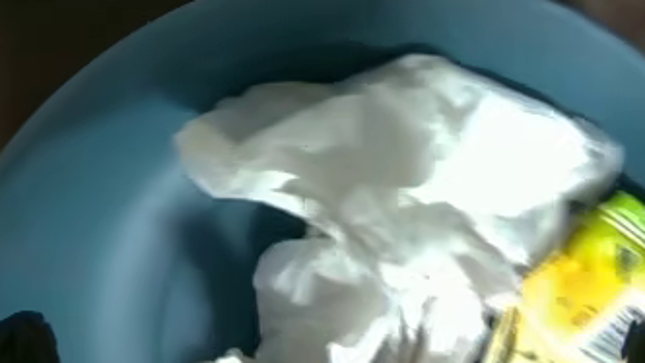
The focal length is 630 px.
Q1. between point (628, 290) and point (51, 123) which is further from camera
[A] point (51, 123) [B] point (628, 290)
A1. B

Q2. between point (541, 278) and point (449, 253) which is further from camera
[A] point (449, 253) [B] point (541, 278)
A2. B

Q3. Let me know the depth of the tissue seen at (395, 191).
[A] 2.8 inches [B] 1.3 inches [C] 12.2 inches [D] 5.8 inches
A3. D

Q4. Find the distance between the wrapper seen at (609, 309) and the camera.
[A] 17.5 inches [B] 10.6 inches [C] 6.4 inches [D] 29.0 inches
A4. C

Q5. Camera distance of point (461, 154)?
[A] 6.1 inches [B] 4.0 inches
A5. A

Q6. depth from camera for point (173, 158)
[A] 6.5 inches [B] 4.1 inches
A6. A

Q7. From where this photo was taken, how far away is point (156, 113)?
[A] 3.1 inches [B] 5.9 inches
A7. B

